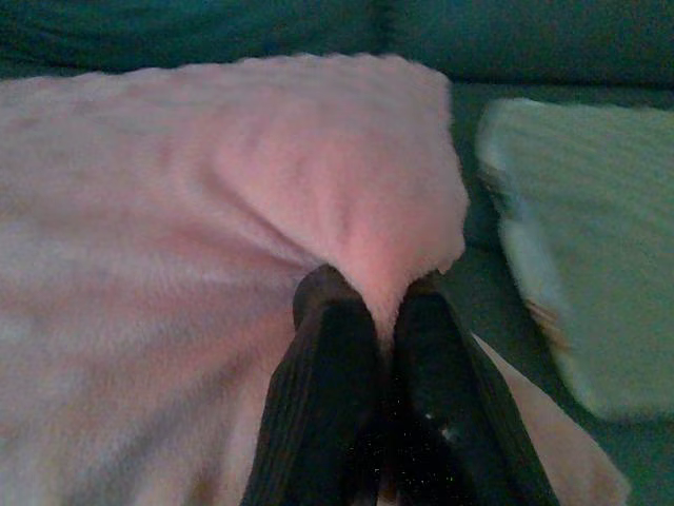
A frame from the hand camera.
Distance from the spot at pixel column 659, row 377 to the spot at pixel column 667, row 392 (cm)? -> about 0.8cm
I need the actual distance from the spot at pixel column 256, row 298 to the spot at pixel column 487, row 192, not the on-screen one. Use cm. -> about 30.9cm
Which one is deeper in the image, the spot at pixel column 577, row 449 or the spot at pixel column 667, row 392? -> the spot at pixel column 667, row 392
